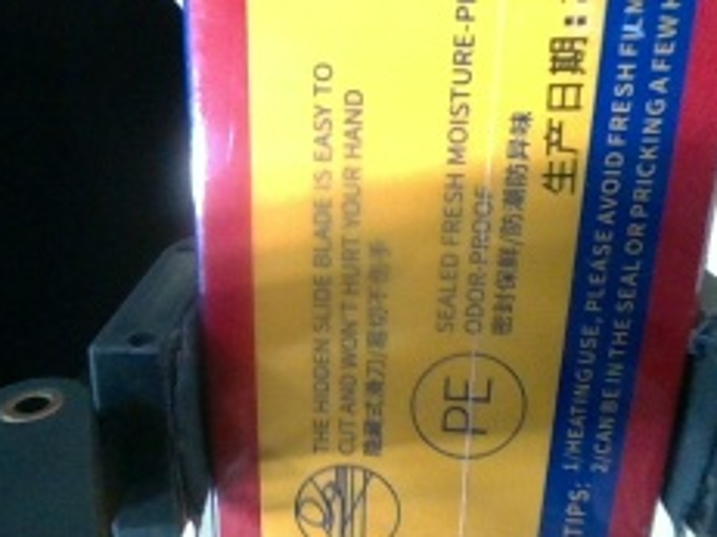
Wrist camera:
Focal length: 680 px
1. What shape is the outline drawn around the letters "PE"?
A circle
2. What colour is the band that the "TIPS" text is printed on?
The band behind the "TIPS" text is blue.
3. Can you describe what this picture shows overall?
A brightly coloured package printed with English and Chinese text fills most of the view, with its writing running sideways up the picture. Dark gripper parts are visible at the left and right edges, and the upper left background is black.
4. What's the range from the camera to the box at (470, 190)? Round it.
Estimated at 6 centimetres.
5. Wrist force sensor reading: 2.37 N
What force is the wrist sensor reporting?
The wrist sensor is reporting a force of 2.37 N.
